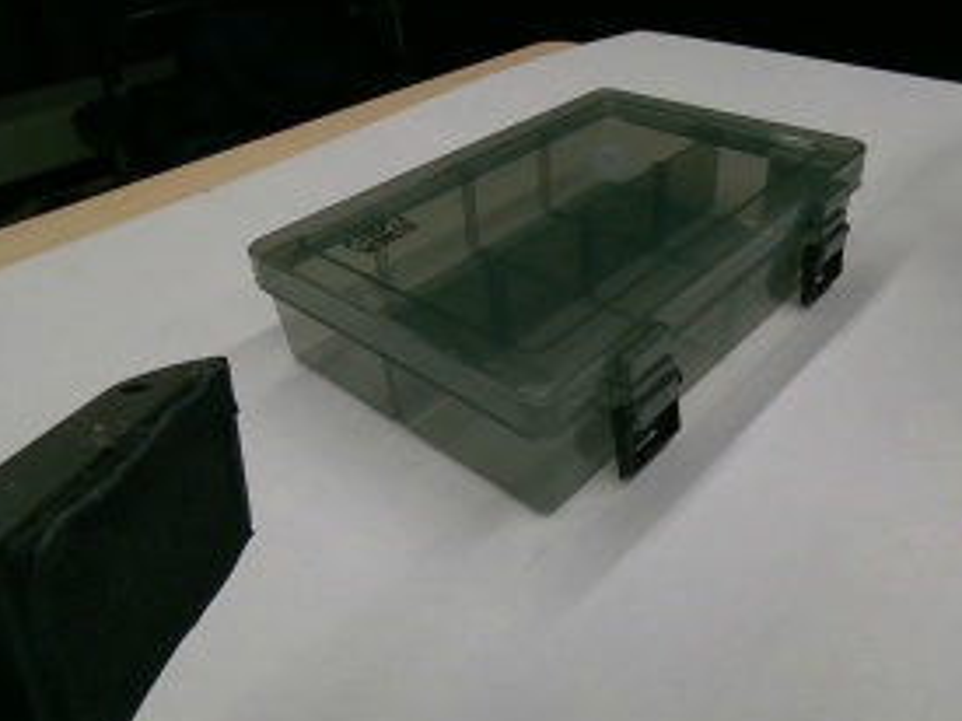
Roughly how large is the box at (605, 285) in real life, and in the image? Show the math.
Real size ~ 20.2 cm
Edge pixels: (362, 394), (857, 173)
Apparent size = sqrt((857 - 362)**2 + (394 - 173)**2) = 542 px
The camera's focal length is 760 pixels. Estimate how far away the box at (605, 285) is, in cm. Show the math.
Distance from the camera = focal length * real size / apparent size = 760 * 20.2 / 542 = 28.3 cm
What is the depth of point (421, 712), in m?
0.172
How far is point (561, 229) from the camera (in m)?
0.272
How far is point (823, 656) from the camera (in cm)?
18.0
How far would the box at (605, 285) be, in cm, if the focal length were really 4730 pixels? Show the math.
Distance from the camera = focal length * real size / apparent size = 4730 * 20.2 / 542 = 176.3 cm
